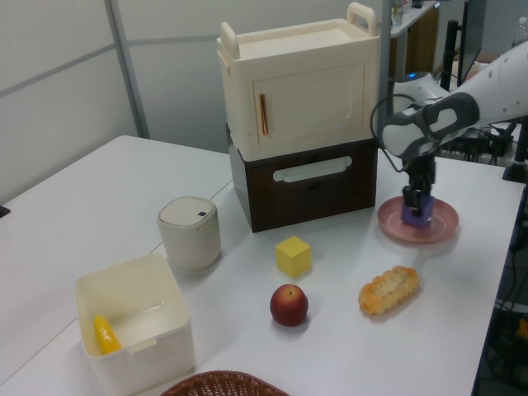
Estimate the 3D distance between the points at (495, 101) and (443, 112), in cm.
9.2
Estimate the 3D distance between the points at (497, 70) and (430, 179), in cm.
46.4
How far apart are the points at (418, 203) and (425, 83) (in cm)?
30.4
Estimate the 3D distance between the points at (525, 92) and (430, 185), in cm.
50.4
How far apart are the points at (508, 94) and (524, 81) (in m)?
0.038
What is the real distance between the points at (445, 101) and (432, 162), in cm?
32.1
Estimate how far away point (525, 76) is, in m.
0.740
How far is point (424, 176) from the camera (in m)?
1.214
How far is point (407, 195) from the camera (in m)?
1.189
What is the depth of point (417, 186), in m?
1.194
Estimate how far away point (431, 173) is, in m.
1.257
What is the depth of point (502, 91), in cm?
78.7
